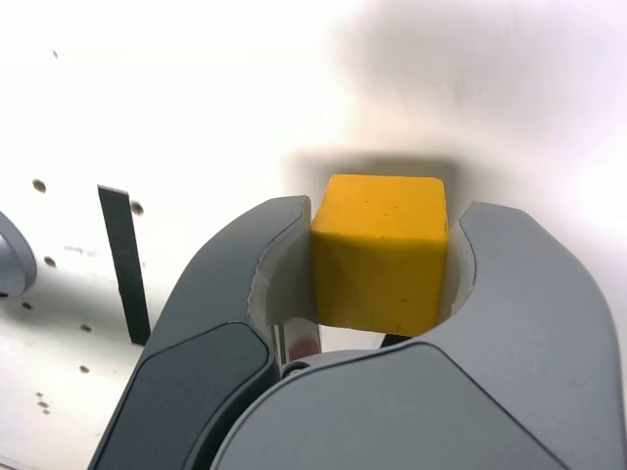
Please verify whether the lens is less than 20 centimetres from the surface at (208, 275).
yep

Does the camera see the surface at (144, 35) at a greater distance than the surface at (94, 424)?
nope

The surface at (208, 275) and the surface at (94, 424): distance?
roughly 44.4 centimetres

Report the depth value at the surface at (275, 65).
roughly 16.8 centimetres

